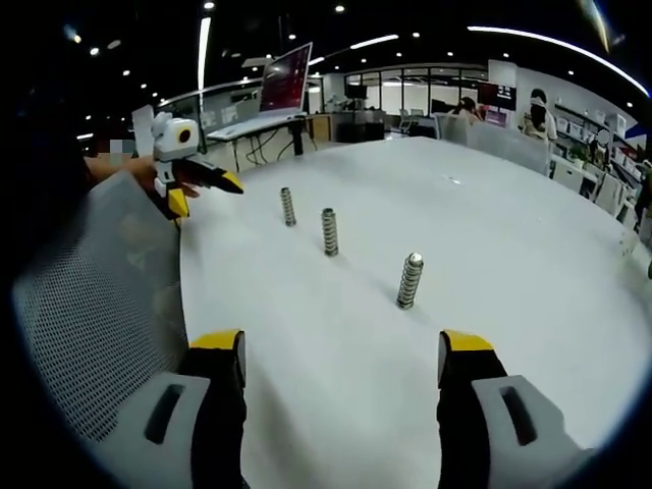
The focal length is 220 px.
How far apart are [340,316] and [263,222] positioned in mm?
221

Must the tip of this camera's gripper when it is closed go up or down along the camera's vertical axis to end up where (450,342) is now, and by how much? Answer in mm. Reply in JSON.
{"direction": "up", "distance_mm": 20}

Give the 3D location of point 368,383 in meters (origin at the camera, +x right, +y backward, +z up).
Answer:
(0.025, -0.132, -0.105)

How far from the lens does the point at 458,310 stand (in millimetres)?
174

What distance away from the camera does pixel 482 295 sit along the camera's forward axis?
0.18m

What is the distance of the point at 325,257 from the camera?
0.846 ft

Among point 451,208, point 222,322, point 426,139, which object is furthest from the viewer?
point 426,139

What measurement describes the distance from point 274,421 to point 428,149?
941 mm

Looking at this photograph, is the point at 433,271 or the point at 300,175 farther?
the point at 300,175

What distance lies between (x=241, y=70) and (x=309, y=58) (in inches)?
236.31

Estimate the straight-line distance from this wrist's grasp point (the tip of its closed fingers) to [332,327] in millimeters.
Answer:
54

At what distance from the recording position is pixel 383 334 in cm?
16.6

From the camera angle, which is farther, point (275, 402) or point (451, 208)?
point (451, 208)

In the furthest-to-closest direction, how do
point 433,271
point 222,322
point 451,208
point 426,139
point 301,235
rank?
point 426,139
point 451,208
point 301,235
point 433,271
point 222,322

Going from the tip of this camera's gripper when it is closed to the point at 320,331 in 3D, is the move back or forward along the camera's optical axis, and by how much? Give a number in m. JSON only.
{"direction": "forward", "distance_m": 0.049}

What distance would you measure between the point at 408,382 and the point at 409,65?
6.57 meters

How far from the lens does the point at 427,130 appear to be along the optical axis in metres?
4.41

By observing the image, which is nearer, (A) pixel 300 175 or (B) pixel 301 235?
(B) pixel 301 235

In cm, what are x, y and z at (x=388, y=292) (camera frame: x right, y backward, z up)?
(5.4, -20.5, -5.1)

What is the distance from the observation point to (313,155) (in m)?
0.73

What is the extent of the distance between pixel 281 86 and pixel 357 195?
54.2cm

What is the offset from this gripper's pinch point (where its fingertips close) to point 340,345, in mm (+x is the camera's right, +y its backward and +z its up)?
(1, -36, -24)

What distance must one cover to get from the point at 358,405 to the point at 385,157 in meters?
0.67

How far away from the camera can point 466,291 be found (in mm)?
191

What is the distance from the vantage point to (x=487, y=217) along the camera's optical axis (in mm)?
312

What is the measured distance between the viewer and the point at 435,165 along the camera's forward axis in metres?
0.57

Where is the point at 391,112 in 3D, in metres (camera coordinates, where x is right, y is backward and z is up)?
(1.652, -5.269, 3.692)
